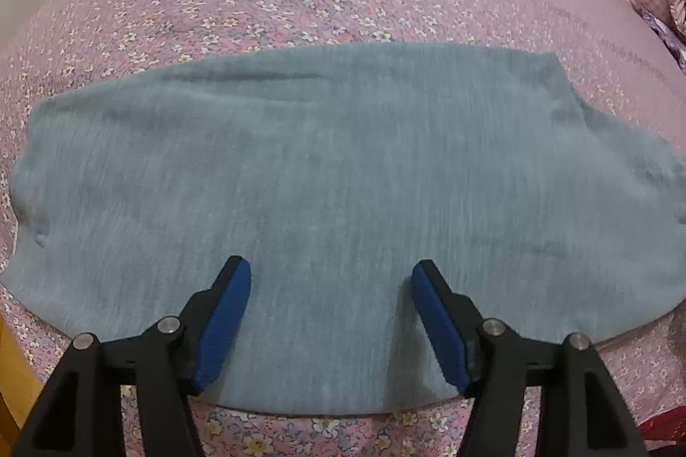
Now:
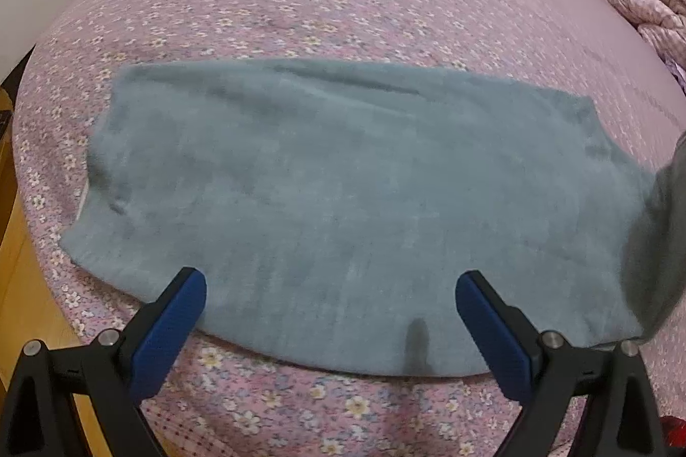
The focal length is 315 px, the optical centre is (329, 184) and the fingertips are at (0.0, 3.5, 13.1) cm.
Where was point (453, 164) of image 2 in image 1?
[365, 156]
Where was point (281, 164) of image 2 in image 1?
[165, 182]
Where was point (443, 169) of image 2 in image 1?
[352, 163]
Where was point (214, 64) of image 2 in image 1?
[109, 84]
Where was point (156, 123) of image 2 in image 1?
[63, 153]
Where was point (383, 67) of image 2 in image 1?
[280, 53]
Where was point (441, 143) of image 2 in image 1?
[351, 132]
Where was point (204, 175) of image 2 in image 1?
[100, 202]
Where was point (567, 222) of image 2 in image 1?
[531, 207]
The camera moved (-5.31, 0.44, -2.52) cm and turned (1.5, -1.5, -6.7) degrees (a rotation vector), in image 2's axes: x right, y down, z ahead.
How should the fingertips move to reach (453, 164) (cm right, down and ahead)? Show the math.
Match in image 1: (365, 156)
Lens distortion: too large to triangulate
Depth by eye: about 18.6 cm
Right of the camera: about 7.8 cm
Down from the camera: about -1.2 cm
Offset = (right, down, depth) - fingertips = (7.8, -1.2, 18.6) - (0.0, 3.5, 13.1) = (7.8, -4.7, 5.5) cm
Between the fingers? no
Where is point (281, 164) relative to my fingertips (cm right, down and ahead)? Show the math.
Match in image 1: (165, 182)
Lens distortion: too large to triangulate
Depth by eye: about 17.1 cm
Right of the camera = (x - centre x) * depth / focal length = (281 - 329) * 17.1 / 315 = -2.6 cm
Down from the camera = (y - centre y) * depth / focal length = (164 - 184) * 17.1 / 315 = -1.1 cm
Offset = (right, down, depth) - fingertips = (-2.6, -1.1, 17.1) - (0.0, 3.5, 13.1) = (-2.6, -4.6, 4.0) cm
Between the fingers? no
